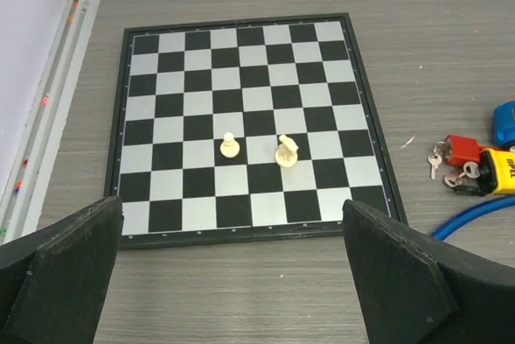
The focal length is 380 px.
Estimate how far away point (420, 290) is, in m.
0.087
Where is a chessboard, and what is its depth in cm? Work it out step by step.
Pixel: (260, 79)
Edges: (111, 140), (378, 121)
Apparent size = √((378 − 111)² + (140 − 121)²) = 268 px
Physical size ≈ 31.4 cm
Distance from the camera = focal length × physical size / apparent size = 380 × 31.4 / 268 = 44.5 cm
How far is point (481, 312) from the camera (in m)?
0.065
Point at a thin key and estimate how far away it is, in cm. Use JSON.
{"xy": [434, 158], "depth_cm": 43.8}
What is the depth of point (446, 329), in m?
0.076
